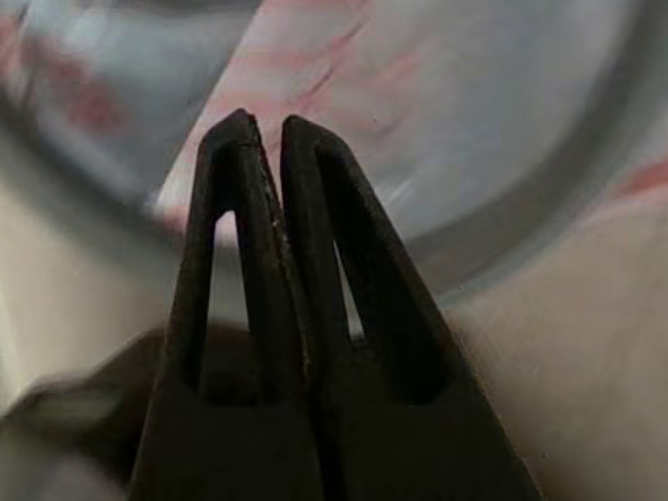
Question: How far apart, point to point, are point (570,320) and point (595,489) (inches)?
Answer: 5.5 in.

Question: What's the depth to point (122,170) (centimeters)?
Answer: 26.3 cm.

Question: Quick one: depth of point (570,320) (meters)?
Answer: 0.549 m.

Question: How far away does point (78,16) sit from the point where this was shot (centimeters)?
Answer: 25.1 cm.

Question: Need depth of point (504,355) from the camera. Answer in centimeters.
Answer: 59.4 cm.

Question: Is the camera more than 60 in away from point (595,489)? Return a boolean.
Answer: False

